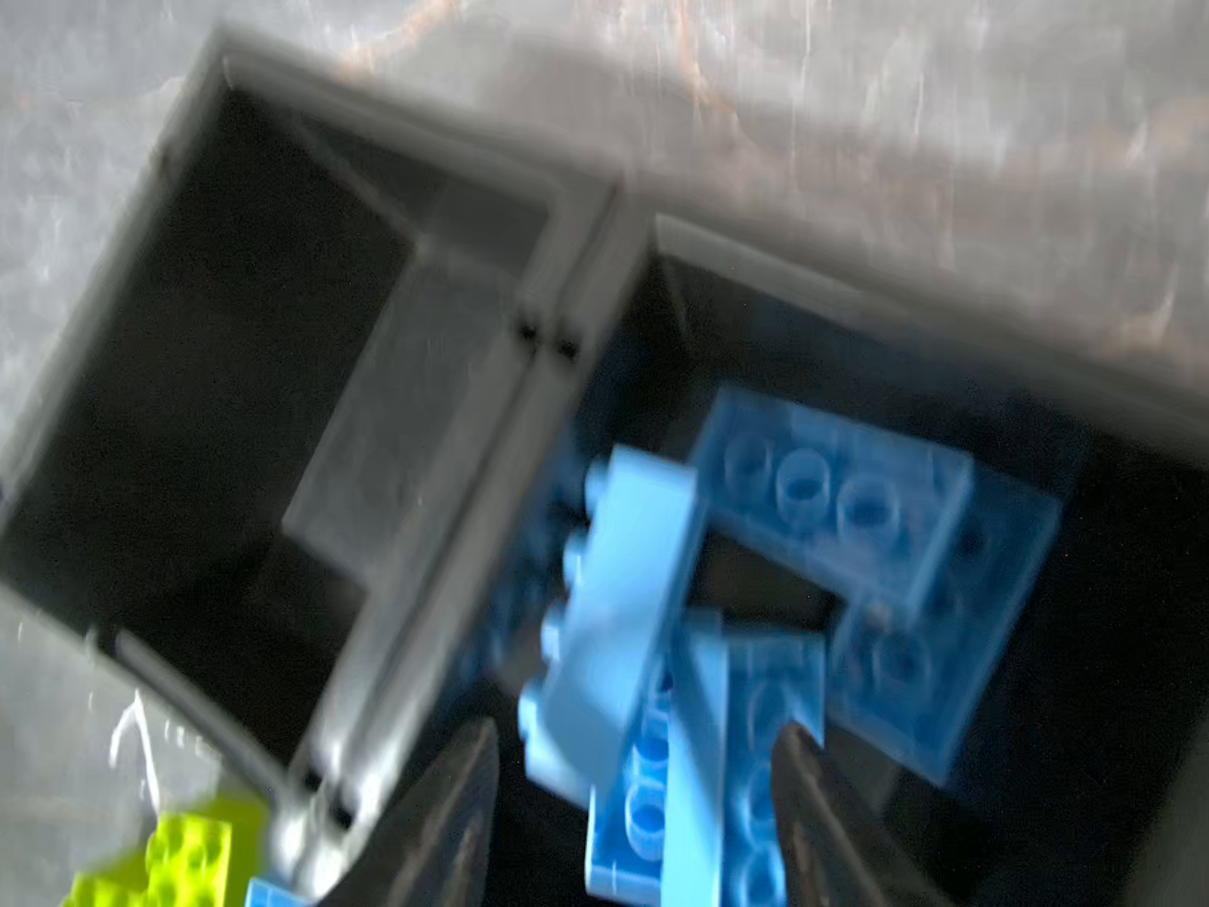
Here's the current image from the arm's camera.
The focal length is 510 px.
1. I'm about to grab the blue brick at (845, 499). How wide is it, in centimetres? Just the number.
3.7
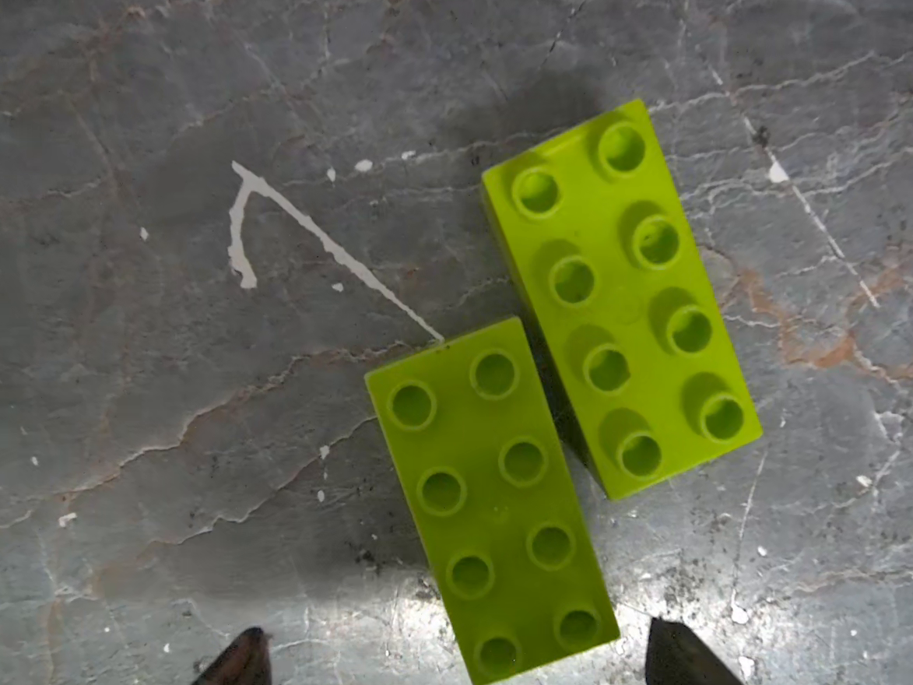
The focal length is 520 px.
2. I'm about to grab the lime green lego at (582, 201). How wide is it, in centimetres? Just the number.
3.2
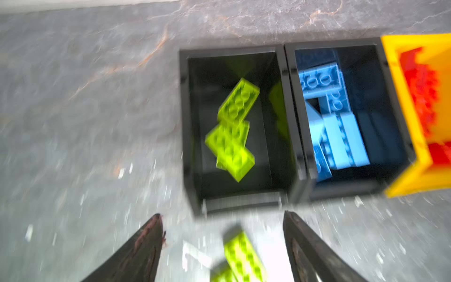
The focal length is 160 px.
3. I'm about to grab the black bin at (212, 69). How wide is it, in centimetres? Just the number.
11.6
